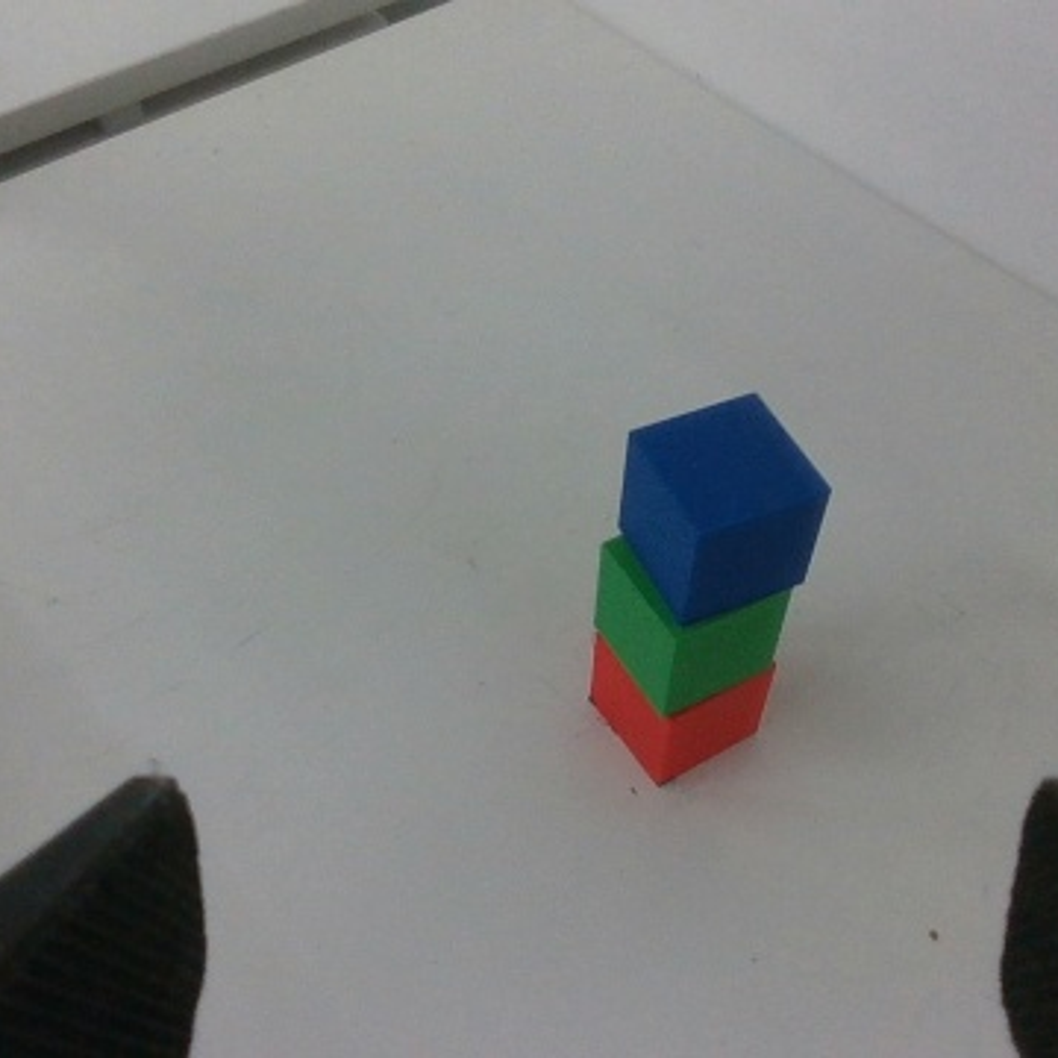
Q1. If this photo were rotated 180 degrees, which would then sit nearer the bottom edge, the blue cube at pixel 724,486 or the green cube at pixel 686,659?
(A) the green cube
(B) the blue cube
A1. B

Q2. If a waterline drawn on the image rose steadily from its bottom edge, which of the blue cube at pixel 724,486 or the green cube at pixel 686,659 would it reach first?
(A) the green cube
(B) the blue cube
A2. A

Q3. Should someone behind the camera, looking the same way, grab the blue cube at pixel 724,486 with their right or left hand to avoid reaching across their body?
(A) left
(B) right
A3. B

